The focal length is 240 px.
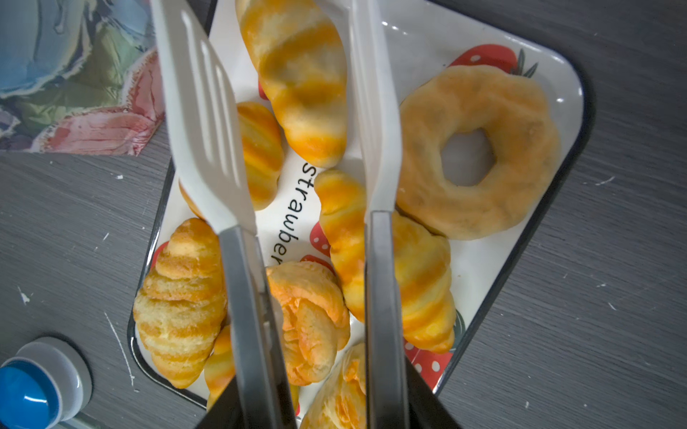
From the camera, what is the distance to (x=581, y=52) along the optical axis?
0.528ft

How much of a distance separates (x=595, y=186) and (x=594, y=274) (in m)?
0.06

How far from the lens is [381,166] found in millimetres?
72

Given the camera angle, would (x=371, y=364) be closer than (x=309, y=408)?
Yes

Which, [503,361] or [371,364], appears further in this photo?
[503,361]

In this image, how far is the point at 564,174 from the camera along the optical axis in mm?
160

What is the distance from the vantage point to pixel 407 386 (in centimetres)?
7.2

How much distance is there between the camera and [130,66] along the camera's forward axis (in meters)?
0.15

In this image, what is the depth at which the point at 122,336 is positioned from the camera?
24.7 centimetres

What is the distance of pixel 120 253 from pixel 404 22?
12.06 inches

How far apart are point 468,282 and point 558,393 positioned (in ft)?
0.38

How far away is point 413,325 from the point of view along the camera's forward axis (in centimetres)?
15.9

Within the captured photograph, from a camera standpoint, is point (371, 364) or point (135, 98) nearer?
point (371, 364)

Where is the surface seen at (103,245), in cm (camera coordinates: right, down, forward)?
(-21.7, 2.6, 23.3)

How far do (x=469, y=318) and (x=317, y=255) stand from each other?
12.6 centimetres

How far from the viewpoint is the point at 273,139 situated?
0.17 m

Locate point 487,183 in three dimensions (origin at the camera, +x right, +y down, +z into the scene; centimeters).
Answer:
(10.5, -2.1, 15.8)
